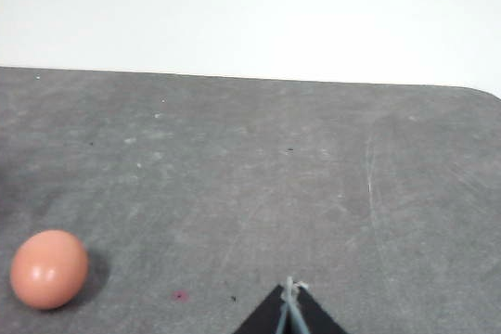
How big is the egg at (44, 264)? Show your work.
Physical span ≈ 4.8 cm
Opposite edges: (23, 243), (75, 295)
Span in the image = sqrt((75 - 23)^2 + (295 - 243)^2) = 74 px
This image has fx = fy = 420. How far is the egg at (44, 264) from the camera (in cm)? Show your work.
Depth = focal length * physical span / span in the image = 420 * 4.8 / 74 = 27.2 cm
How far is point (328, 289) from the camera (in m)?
0.304
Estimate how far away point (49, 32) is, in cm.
65.7
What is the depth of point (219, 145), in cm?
49.3
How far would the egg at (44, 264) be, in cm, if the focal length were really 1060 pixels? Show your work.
Depth = focal length * physical span / span in the image = 1060 * 4.8 / 74 = 68.8 cm
